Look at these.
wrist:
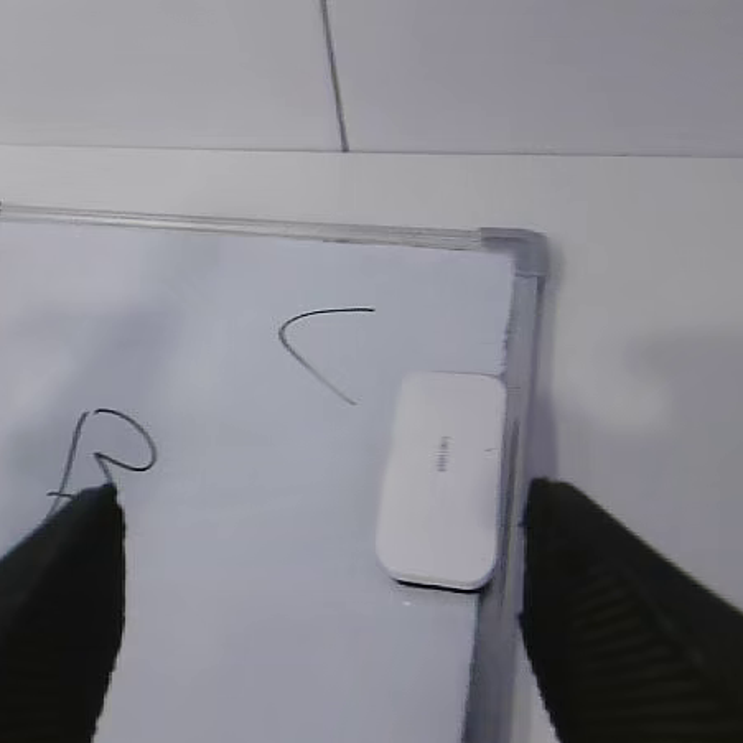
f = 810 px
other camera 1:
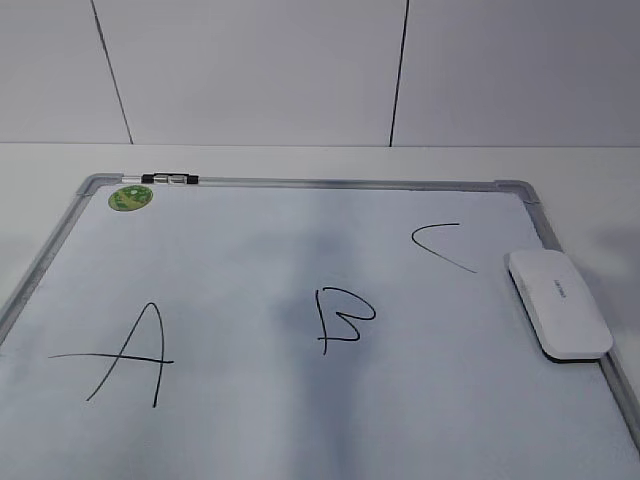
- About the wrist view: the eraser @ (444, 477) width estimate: 6.2 centimetres.
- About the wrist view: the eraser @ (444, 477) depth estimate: 43.1 centimetres.
